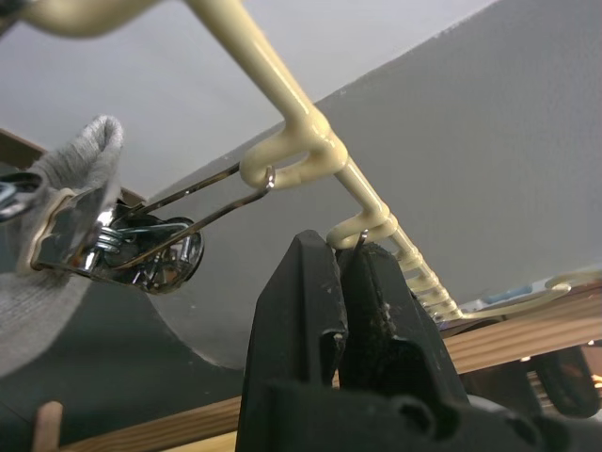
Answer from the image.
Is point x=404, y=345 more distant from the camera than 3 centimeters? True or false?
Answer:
true
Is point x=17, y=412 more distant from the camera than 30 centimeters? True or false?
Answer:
true
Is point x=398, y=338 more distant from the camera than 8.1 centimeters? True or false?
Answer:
false
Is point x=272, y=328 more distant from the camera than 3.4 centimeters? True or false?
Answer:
true
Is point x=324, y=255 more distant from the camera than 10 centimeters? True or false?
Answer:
false
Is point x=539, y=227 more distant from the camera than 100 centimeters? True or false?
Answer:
false
